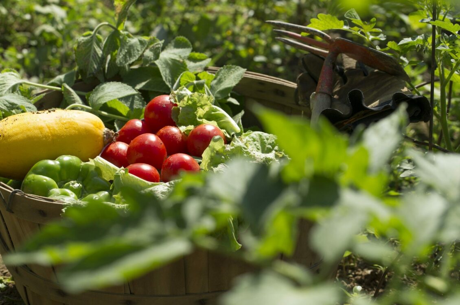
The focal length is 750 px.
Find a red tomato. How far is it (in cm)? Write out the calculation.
Position in the image: (147, 151)
Edges: (128, 148), (165, 153)
Size in the image = √((165 - 128)² + (153 - 148)²) = 37 px
Actual size ≈ 5.1 cm
Depth = focal length × actual size / size in the image = 750 × 5.1 / 37 = 103.4 cm
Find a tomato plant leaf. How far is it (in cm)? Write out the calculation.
Position in the image: (120, 263)
Edges: (59, 279), (190, 244)
Size in the image = √((190 - 59)² + (279 - 244)²) = 136 px
Actual size ≈ 9.1 cm
Depth = focal length × actual size / size in the image = 750 × 9.1 / 136 = 50.2 cm
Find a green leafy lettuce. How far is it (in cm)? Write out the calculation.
Position in the image: (242, 148)
Edges: (202, 155), (277, 145)
Size in the image = √((277 - 202)² + (155 - 145)²) = 76 px
Actual size ≈ 9.7 cm
Depth = focal length × actual size / size in the image = 750 × 9.7 / 76 = 95.7 cm
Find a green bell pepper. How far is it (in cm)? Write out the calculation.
Position in the image: (64, 178)
Edges: (24, 178), (109, 182)
Size in the image = √((109 - 24)² + (182 - 178)²) = 85 px
Actual size ≈ 11.2 cm
Depth = focal length × actual size / size in the image = 750 × 11.2 / 85 = 98.8 cm
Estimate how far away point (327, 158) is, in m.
0.509
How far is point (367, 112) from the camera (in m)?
0.945
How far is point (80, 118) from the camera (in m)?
1.028
